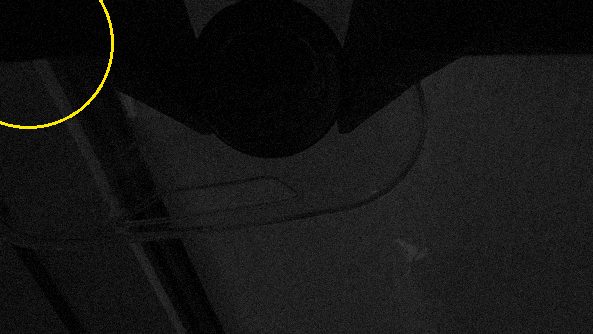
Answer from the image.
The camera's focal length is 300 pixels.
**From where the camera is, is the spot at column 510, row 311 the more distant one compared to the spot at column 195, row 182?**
Yes.

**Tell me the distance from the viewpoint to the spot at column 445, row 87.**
Approximately 0.214 m.

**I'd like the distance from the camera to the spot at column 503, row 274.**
Approximately 0.262 m.

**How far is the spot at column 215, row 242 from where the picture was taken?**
Approximately 0.259 m.

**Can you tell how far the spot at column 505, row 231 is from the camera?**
Approximately 0.250 m.

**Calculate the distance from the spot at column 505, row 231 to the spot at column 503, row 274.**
Approximately 0.042 m.

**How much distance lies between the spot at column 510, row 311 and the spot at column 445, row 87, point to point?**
Approximately 0.217 m.

